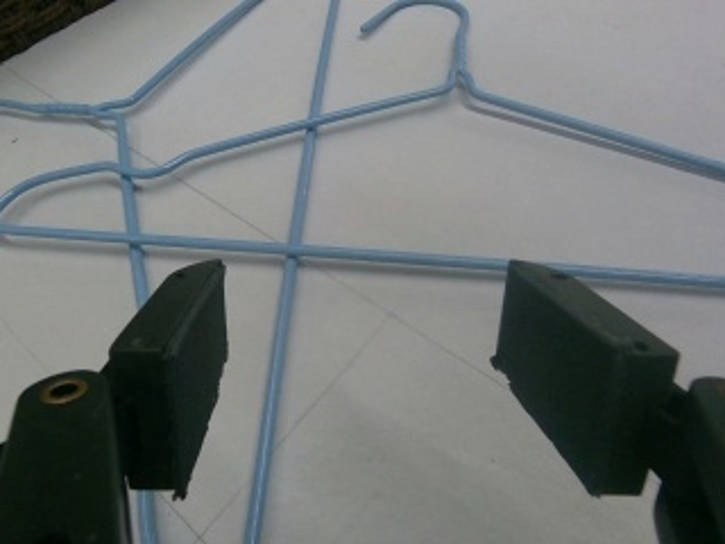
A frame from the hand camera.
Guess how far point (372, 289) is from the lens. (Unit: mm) around 182 millimeters
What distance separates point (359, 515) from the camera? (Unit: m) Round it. around 0.14 meters
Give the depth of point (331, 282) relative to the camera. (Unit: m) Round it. around 0.18 meters
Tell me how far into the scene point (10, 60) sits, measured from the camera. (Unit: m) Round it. around 0.28 meters
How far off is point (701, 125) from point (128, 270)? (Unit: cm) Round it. around 25 centimeters
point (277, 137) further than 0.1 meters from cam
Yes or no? yes
